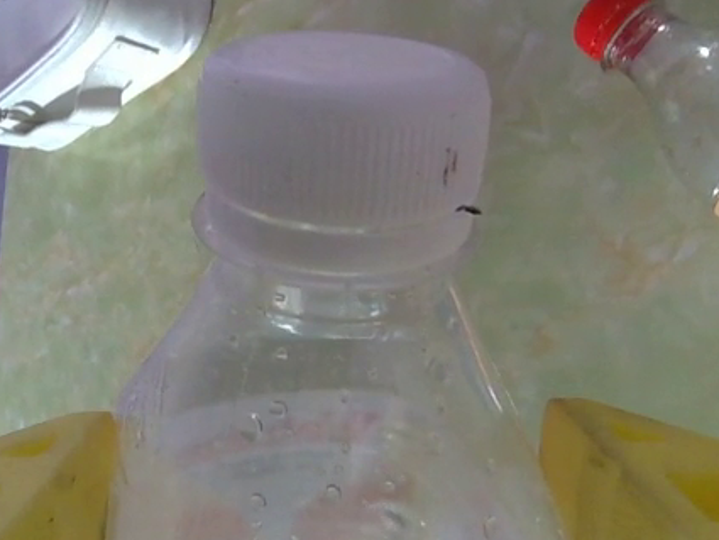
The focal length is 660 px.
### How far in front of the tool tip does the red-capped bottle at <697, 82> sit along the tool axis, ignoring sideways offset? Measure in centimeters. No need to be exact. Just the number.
15

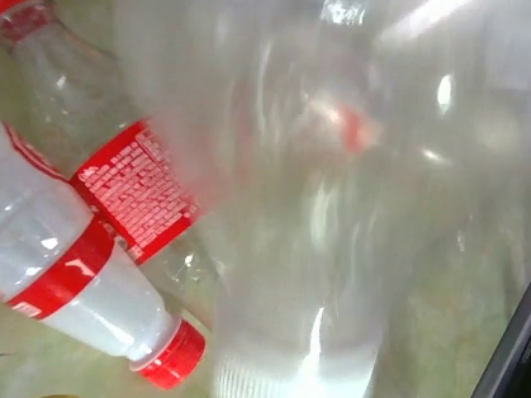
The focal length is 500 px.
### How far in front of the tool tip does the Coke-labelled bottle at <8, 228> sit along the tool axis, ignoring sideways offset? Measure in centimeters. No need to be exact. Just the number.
8

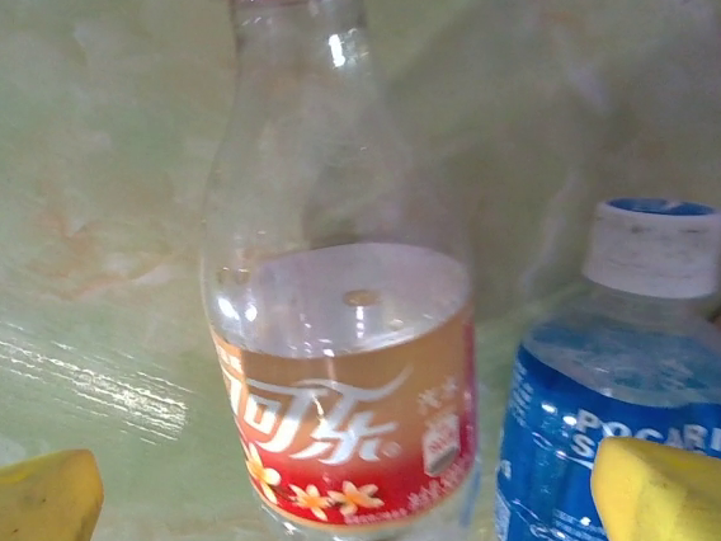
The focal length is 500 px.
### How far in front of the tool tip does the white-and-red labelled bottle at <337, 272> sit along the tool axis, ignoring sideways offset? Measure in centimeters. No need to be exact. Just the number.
2

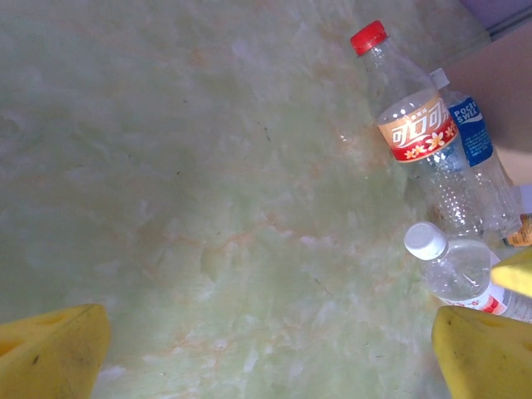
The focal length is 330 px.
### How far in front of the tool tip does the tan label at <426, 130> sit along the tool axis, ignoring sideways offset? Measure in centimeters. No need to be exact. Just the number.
22

